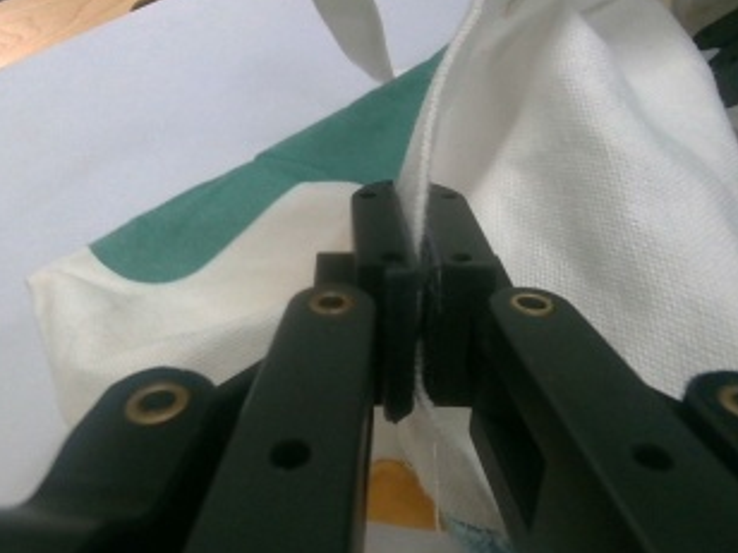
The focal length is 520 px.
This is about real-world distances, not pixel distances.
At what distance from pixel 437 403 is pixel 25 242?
22.8 centimetres

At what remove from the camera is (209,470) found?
0.210 ft

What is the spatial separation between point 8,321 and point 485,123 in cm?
20.7

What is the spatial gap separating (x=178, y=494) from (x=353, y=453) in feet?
0.064

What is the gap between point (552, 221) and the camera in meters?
0.150

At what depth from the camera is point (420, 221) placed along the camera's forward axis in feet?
0.347

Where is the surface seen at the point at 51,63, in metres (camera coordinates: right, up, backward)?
(-0.190, 0.128, -0.308)

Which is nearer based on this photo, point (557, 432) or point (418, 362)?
point (557, 432)

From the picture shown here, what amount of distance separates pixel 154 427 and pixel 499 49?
6.20 inches

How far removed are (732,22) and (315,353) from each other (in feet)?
0.660

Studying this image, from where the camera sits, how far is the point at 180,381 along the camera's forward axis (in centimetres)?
6.9

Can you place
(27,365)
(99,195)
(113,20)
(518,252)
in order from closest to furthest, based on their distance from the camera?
(518,252) < (27,365) < (99,195) < (113,20)

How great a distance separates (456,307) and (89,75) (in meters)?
0.308

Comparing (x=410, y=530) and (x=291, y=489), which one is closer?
(x=291, y=489)

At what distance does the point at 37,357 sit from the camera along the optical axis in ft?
0.688

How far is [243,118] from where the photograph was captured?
0.297 meters

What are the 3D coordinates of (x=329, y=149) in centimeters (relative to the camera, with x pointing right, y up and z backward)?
(-2.0, 6.3, -25.9)

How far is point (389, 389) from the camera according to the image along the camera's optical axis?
3.58 inches

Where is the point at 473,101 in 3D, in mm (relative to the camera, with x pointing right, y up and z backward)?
(33, 56, -166)

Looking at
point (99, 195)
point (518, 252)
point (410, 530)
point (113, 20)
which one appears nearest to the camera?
point (518, 252)

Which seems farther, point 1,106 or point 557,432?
point 1,106

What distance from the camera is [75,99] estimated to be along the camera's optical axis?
0.962 ft

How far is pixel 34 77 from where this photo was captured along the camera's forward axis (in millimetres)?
300
